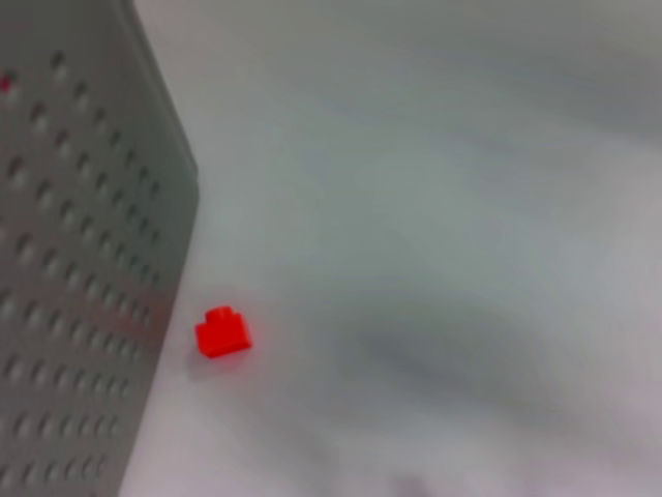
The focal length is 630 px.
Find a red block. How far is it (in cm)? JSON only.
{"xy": [222, 330], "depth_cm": 20.5}
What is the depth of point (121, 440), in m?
0.184
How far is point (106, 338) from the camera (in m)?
0.158
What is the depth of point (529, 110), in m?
0.239
